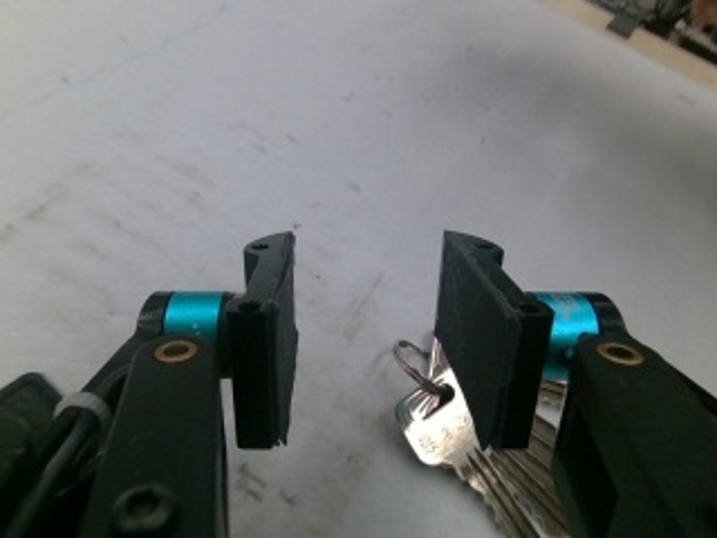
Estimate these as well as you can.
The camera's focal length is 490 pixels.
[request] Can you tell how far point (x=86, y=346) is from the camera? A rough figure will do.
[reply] 122 mm or so.
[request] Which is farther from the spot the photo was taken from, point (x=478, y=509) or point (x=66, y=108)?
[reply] Point (x=66, y=108), I'd say.
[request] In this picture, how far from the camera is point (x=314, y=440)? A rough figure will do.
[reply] 126 mm.
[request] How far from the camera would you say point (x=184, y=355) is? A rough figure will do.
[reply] Around 69 mm.
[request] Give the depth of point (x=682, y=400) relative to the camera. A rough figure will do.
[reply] Around 65 mm.
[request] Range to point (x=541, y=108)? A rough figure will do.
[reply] 267 mm, roughly.
